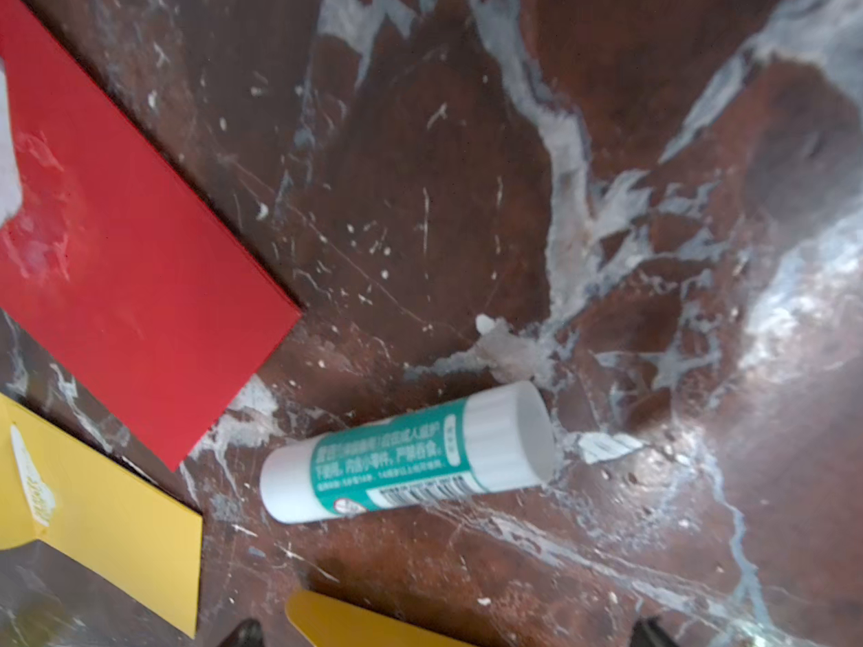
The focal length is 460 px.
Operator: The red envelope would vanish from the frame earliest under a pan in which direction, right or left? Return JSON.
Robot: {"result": "right"}
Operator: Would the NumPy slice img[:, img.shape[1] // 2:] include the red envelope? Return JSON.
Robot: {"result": "no"}
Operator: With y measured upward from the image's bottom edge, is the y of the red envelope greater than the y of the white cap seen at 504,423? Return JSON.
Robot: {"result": "yes"}
